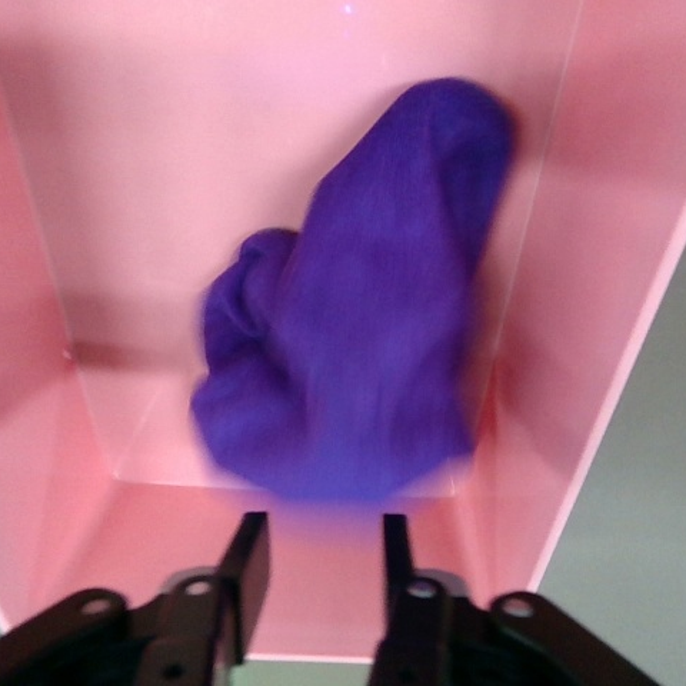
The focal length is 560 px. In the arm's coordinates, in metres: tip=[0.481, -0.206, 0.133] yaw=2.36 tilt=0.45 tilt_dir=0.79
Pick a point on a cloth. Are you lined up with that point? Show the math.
Cloth: at (362, 299)
Going straight down, the gripper lands at: (335, 396)
Offset right in the picture ≈ 0.011 m
Offset up in the picture ≈ 0.042 m
Picture right, in the arm's axes = (cos(yaw), sin(yaw)) = (cos(2.36), sin(2.36)) = (-0.710, 0.704)
Picture up, in the arm's axes = (-sin(yaw), cos(yaw)) = (-0.704, -0.710)
Move = offset right × picture right + offset up × picture up = 0.011 × (-0.710, 0.704) + 0.042 × (-0.704, -0.710) = (-0.037, -0.022) m
Goal = tip + move = (0.481, -0.206) + (-0.037, -0.022) = (0.444, -0.228) m
Length of the move = √((-0.037)² + (-0.022)²) = 0.043 m
Lined up (within 0.02 m)? 0.043 ≥ 0.02, so no
